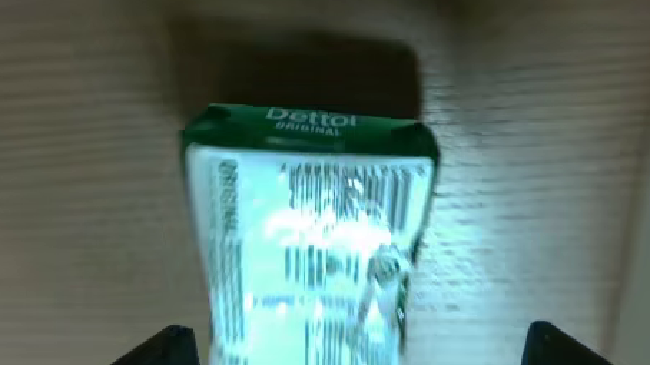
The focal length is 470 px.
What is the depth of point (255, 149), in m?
0.09
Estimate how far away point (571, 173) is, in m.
0.13
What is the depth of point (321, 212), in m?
0.10
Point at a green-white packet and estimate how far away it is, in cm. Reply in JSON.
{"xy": [311, 179], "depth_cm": 9.6}
